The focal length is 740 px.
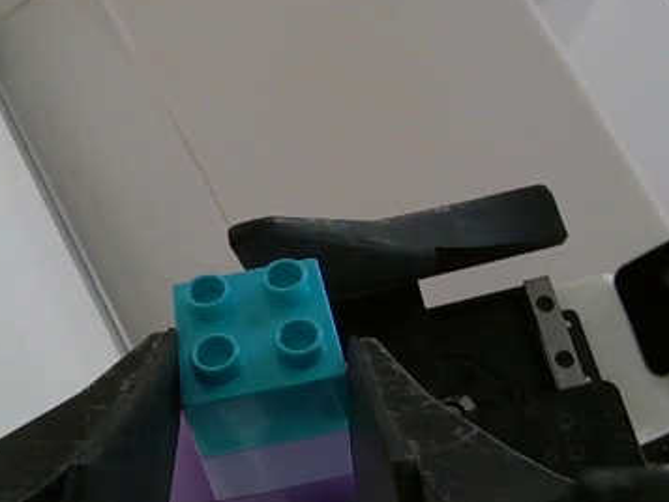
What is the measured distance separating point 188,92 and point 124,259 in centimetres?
20.8

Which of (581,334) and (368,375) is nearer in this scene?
(368,375)

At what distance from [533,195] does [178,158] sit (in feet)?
2.110

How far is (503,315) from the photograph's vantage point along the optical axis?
0.266 metres

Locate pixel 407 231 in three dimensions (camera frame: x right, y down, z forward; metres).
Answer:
(0.021, -0.006, 0.219)

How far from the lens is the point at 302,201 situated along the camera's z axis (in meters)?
0.810

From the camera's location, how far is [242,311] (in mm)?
145

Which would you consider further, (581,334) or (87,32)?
(87,32)

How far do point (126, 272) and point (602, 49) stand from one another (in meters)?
1.595

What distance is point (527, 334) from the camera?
0.263m

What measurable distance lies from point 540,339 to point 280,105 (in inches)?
23.98

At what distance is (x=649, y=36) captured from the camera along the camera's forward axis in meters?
1.992

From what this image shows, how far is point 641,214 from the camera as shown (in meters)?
0.736

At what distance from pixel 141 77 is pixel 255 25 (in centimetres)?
15.1

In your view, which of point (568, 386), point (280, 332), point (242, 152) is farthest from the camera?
point (242, 152)

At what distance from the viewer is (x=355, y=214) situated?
0.797 meters

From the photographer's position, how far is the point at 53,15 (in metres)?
0.886

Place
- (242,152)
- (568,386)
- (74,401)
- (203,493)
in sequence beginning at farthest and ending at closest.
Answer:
1. (242,152)
2. (568,386)
3. (203,493)
4. (74,401)

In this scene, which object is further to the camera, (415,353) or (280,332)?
(415,353)

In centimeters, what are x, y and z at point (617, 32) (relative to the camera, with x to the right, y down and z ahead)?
(74.9, -57.8, 199.9)

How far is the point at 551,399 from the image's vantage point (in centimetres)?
23.7

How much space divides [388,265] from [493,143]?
1.903 ft

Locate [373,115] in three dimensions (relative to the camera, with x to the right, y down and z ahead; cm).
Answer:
(4.1, -14.5, 79.4)
